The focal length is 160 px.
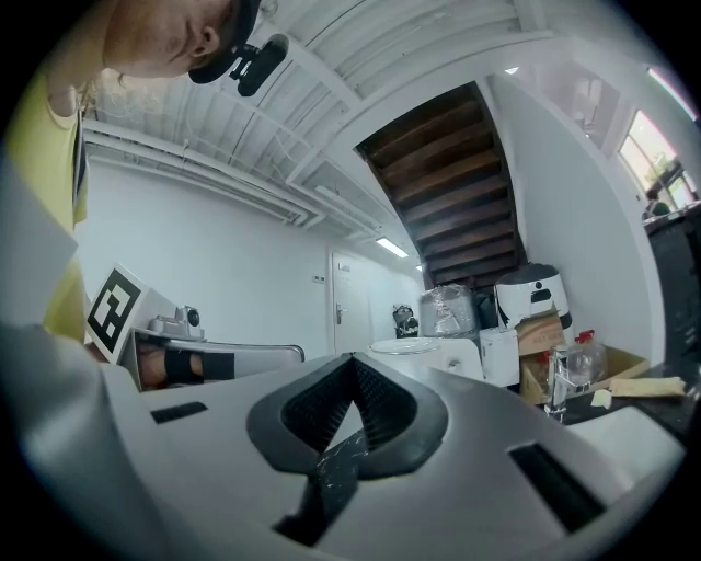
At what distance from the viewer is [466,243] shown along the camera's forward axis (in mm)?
1808

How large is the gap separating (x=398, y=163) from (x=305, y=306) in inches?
83.61

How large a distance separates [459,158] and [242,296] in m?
2.780

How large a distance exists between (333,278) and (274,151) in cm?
199.4

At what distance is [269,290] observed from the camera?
197.4 centimetres

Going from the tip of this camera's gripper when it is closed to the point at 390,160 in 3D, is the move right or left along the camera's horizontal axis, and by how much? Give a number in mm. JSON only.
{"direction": "right", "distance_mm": 412}

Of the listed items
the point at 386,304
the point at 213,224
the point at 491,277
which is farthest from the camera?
the point at 386,304

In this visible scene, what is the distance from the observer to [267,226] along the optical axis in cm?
210.8

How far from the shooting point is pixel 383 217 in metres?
2.706

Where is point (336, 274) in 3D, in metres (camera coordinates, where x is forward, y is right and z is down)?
(2.837, -0.270, -0.048)

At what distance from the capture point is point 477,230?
67.45 inches

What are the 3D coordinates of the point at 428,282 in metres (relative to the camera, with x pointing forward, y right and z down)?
(2.443, 1.191, 0.077)

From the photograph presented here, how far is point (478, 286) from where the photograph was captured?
2.089m

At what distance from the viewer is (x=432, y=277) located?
2.411m

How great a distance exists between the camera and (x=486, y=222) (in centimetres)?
159.3

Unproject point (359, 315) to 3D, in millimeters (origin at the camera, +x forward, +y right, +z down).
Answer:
(3045, 138, 708)

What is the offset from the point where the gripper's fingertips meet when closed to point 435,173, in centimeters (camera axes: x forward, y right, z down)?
(135.3, 87.4, -113.7)

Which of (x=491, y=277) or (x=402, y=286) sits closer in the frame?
(x=491, y=277)

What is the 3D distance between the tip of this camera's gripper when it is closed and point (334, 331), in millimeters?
2583

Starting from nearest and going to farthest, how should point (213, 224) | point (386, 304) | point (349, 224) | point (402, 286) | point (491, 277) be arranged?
point (213, 224), point (491, 277), point (349, 224), point (386, 304), point (402, 286)

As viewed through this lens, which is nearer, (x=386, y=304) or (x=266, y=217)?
(x=266, y=217)

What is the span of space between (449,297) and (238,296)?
221.5 centimetres

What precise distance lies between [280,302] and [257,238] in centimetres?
90.9

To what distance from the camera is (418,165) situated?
4.683ft

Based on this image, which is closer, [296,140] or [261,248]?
[296,140]

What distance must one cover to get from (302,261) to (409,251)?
294.6cm

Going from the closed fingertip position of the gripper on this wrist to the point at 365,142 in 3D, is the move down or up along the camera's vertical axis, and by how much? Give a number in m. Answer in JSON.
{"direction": "up", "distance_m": 1.468}
